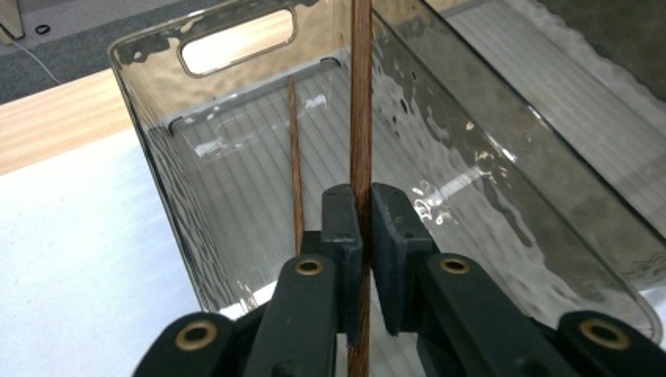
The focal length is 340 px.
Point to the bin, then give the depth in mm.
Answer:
(236, 47), 242 mm

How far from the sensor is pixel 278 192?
0.236 metres

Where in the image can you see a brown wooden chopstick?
(360, 102)

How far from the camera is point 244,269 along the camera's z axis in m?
0.213

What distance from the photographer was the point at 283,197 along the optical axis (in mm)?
235

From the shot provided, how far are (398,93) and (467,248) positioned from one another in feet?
0.363

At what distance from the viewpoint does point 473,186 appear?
0.197m

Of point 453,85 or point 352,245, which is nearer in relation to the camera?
point 352,245

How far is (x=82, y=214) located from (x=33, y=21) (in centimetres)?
159.0

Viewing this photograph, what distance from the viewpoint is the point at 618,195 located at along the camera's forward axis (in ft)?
0.506

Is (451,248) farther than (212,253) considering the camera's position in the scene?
Yes

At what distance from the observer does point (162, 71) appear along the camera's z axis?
0.228m

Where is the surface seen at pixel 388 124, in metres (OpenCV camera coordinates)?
(0.042, -0.049, 0.258)

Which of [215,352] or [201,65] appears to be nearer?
[215,352]

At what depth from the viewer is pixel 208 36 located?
225 mm

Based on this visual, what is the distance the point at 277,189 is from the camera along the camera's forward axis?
23.7 cm

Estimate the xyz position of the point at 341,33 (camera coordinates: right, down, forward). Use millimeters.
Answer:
(7, -120, 262)

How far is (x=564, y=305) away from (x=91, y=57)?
60.56 inches

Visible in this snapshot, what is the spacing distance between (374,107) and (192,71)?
136 mm
